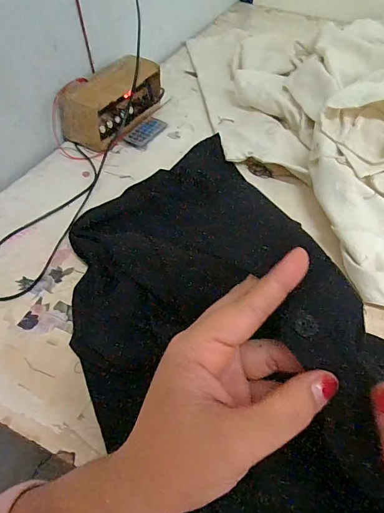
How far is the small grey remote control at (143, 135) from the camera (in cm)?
63.8
